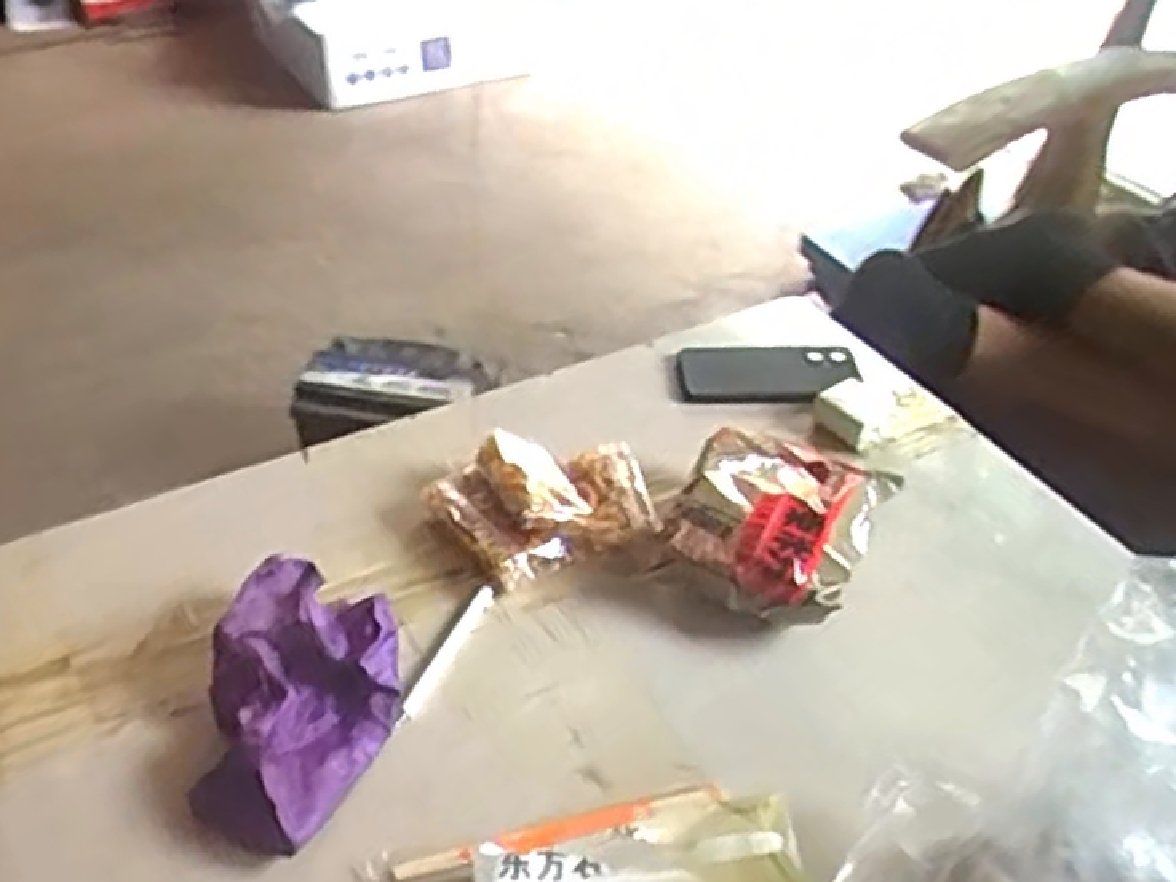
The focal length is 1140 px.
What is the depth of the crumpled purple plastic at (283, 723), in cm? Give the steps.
Edge pixels: (305, 559), (262, 853)
Real size: about 19.1 cm
Size in the image = sqrt((305 - 262)^2 + (853 - 559)^2) = 297 px
Depth = focal length * real size / size in the image = 1140 * 19.1 / 297 = 73.3 cm
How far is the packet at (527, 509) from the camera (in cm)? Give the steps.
Edge pixels: (444, 531), (635, 456)
Real size: about 15.9 cm
Size in the image = sqrt((635 - 444)^2 + (531 - 456)^2) = 205 px
Depth = focal length * real size / size in the image = 1140 * 15.9 / 205 = 88.4 cm
